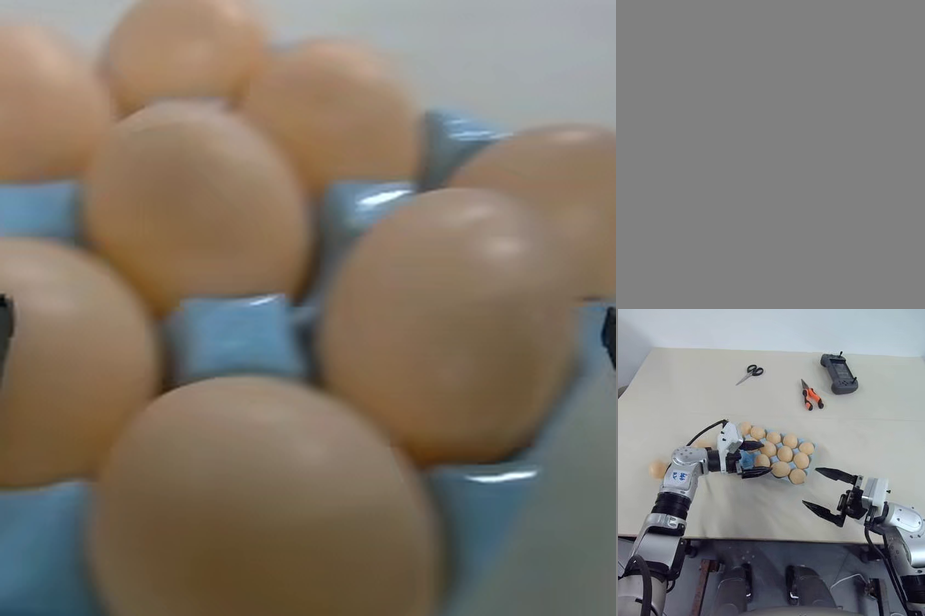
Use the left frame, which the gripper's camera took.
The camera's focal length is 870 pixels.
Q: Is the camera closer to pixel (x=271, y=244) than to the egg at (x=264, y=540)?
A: No
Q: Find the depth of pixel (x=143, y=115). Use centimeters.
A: I'd say 14.9 cm.
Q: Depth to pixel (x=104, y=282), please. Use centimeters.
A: 12.0 cm from the camera.
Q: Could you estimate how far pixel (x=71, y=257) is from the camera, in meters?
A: 0.120 m from the camera.
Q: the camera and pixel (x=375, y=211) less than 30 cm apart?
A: Yes
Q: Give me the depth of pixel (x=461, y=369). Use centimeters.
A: It's 11.9 cm away.
